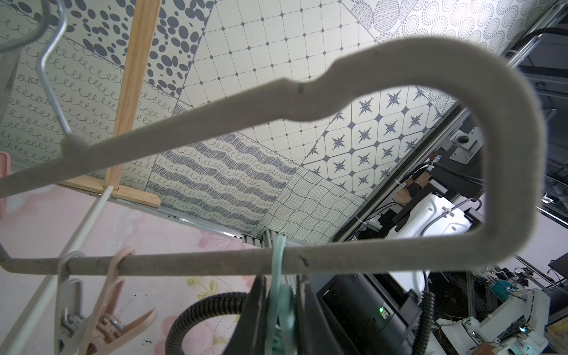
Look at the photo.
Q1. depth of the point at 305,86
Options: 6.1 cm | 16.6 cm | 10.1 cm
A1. 6.1 cm

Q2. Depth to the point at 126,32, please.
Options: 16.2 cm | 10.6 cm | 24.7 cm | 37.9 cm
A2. 37.9 cm

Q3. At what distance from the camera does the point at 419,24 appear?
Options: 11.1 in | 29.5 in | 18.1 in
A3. 18.1 in

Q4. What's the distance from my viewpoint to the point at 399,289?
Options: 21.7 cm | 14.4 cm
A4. 21.7 cm

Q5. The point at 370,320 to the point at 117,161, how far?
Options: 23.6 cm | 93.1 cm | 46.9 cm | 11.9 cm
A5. 23.6 cm

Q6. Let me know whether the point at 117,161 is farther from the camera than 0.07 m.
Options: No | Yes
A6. Yes

